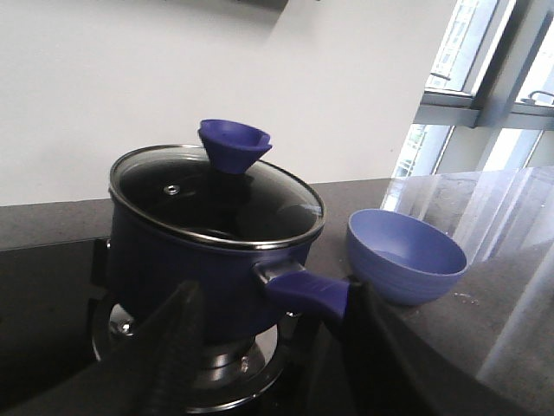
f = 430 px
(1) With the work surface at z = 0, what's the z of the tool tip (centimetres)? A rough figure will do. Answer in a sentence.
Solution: The drop is 22 cm.
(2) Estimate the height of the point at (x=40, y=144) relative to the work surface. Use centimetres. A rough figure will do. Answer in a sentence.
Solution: Its height is 8 cm.
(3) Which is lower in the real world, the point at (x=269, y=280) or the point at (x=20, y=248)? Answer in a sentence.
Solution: The point at (x=20, y=248) is lower.
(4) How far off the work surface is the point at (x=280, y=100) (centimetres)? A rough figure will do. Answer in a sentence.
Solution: It's 15 cm up.
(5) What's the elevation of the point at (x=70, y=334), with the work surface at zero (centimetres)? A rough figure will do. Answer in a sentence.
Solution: Its height is 0 cm.
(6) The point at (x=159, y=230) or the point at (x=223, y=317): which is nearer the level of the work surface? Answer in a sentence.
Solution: It's the point at (x=223, y=317).
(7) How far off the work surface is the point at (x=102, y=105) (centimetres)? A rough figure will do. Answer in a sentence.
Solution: It's 13 cm up.
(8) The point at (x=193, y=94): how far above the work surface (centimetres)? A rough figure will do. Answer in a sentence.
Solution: It's 15 cm up.
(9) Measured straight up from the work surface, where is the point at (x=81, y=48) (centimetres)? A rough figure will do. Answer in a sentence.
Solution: It's 19 cm up.
